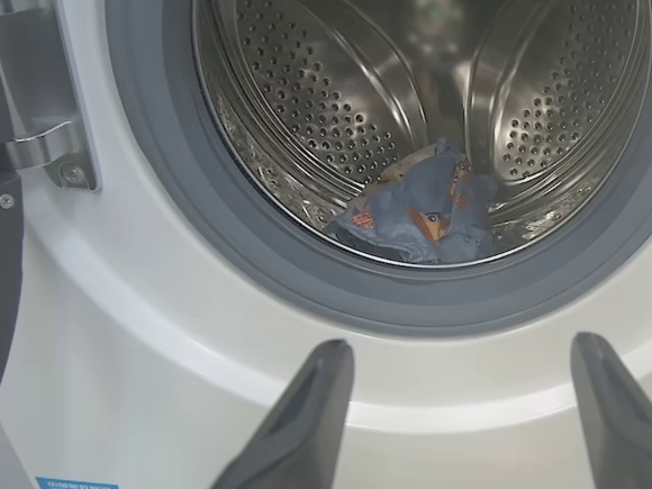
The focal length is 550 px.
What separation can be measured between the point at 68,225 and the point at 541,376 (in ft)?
1.040

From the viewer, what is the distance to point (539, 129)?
585mm

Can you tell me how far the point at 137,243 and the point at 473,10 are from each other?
37.6 centimetres

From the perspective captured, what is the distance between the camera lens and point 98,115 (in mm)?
329

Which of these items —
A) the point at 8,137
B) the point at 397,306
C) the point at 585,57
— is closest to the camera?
the point at 8,137

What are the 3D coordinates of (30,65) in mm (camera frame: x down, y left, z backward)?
(-87, 140, -308)

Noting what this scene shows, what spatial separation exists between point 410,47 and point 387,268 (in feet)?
0.849

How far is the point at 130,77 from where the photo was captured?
1.025 ft

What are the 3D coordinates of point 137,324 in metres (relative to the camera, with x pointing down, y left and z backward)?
(0.051, 0.113, -0.382)

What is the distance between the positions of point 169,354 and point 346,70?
1.112 ft

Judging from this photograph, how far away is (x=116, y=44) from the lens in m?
0.306

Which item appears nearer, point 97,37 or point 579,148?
point 97,37

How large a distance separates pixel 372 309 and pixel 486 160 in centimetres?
29.9

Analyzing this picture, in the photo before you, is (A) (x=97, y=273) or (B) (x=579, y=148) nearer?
(A) (x=97, y=273)

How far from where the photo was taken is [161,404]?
1.350ft

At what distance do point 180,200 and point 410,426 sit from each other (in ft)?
0.711

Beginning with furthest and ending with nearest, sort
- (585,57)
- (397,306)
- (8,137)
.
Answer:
(585,57) → (397,306) → (8,137)

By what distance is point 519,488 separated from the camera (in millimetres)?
410

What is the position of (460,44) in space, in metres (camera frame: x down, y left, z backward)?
(-0.205, -0.135, -0.549)

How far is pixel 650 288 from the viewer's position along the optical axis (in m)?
0.322

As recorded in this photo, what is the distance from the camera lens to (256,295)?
37.6cm

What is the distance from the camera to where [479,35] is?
542 millimetres

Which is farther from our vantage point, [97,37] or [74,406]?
[74,406]
